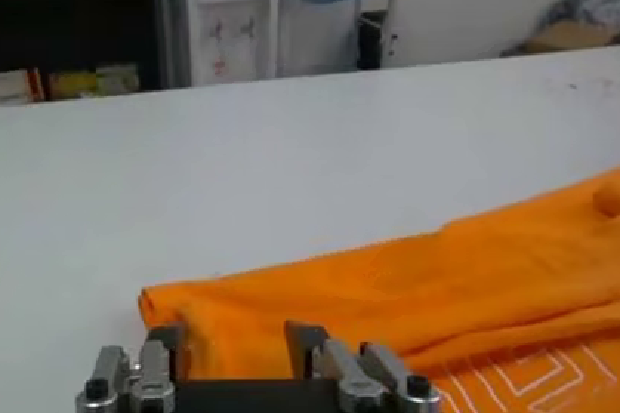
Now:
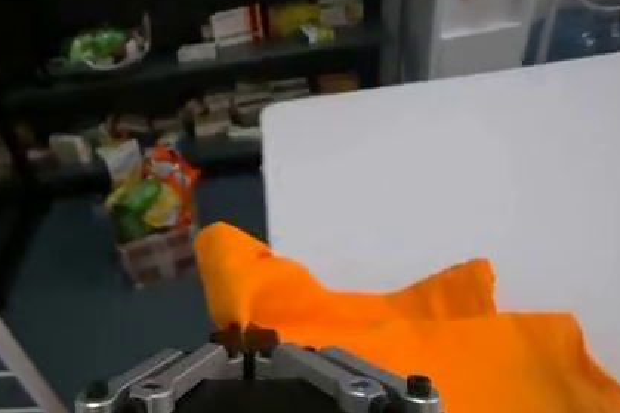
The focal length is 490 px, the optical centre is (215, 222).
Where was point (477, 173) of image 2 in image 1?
[64, 163]
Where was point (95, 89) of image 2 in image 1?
out of view
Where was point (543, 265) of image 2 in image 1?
[65, 228]
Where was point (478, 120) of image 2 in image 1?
[97, 125]
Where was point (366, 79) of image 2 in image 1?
hidden
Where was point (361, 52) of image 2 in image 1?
hidden
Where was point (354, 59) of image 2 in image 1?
hidden
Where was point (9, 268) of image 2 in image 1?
out of view
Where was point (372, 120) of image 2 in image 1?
[3, 127]
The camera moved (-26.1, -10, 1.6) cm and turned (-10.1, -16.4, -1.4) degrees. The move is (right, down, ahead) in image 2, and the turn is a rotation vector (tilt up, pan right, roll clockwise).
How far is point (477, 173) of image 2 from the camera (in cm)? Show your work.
In image 1: (64, 163)
Lens distortion: small
With the camera's turn undone = (64, 163) rotated by (10.1, 16.4, 1.4) degrees = (209, 75)
Disparity in x = 209 − 477 = -268 px
Pixels from centre = 209 − 215 = -6 px
Depth = (focal length × move right − pixels from centre × move ahead) / disparity = (490 × (-26.1) − (-6) × 1.6) / (-268) = (-12789 − (-9.6)) / (-268) = -12779.4 / (-268) = 47.7 cm
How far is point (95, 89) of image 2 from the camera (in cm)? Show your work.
In image 1: out of view, so can't triangulate
Estimated depth ≈ 163.7 cm
